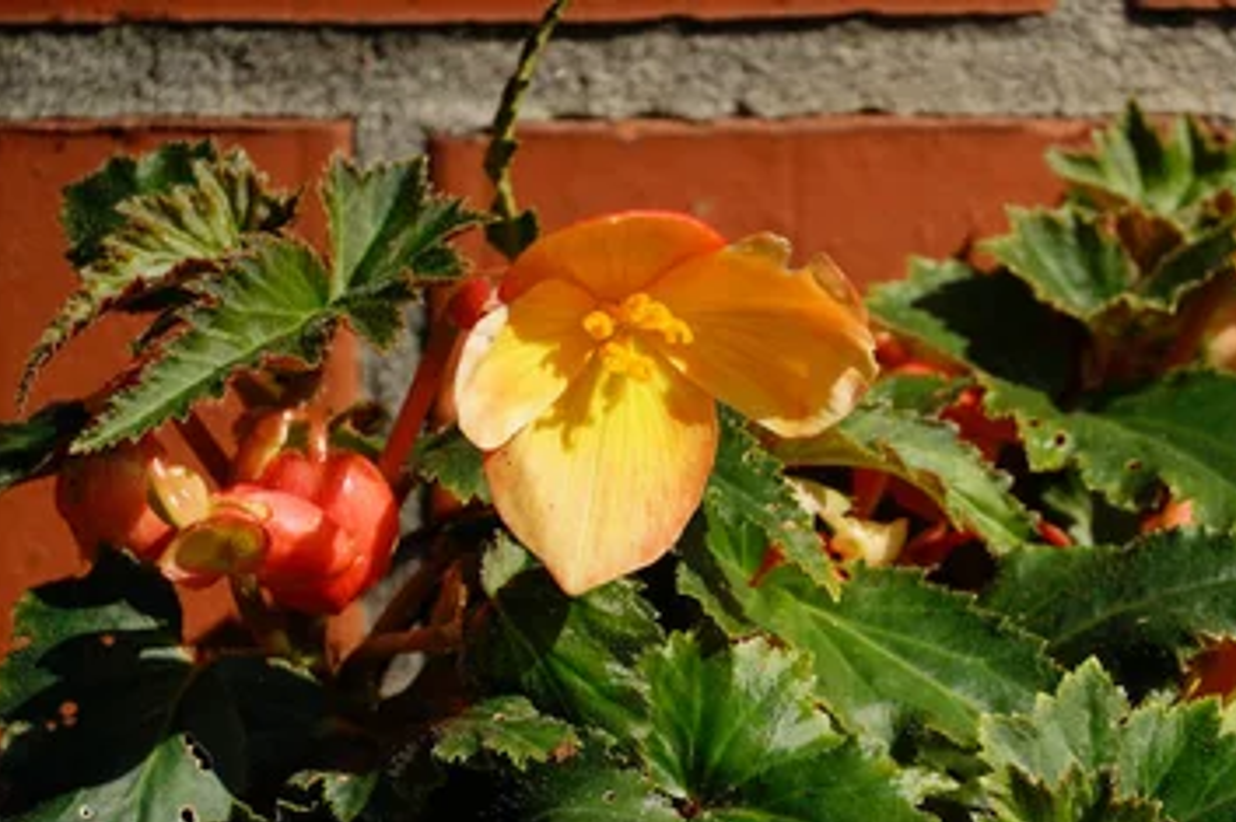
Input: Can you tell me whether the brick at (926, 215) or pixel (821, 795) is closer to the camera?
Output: pixel (821, 795)
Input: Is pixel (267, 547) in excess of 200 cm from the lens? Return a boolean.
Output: false
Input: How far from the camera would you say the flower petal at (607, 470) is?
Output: approx. 61.2 cm
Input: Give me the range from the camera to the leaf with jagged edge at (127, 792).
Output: approx. 63.4 cm
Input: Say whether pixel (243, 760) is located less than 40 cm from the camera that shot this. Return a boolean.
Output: false
